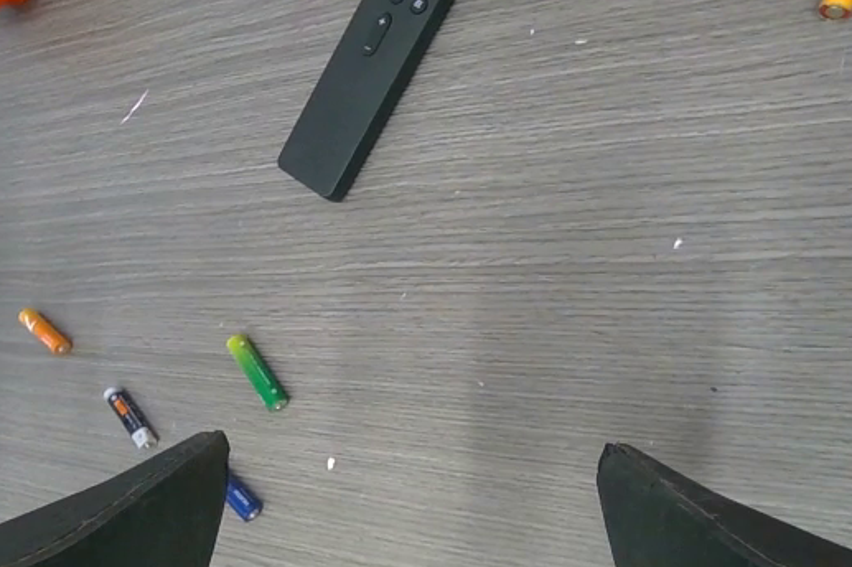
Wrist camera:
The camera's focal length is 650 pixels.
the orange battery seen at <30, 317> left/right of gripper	left
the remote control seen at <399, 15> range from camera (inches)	10.8
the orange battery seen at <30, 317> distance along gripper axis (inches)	7.6
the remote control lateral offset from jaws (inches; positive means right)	-0.3
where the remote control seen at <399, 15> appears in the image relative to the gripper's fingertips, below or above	above
